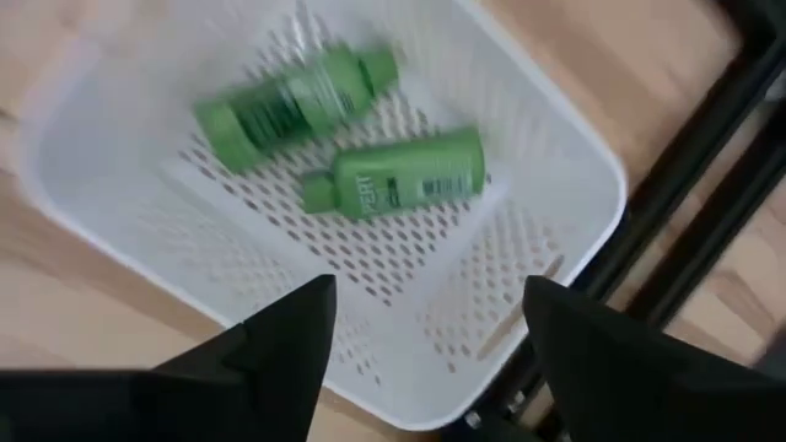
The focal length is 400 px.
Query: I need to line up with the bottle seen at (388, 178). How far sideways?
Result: left 0.013 metres
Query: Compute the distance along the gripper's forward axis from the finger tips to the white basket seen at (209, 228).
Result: 0.086 metres
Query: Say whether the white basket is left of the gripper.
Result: yes
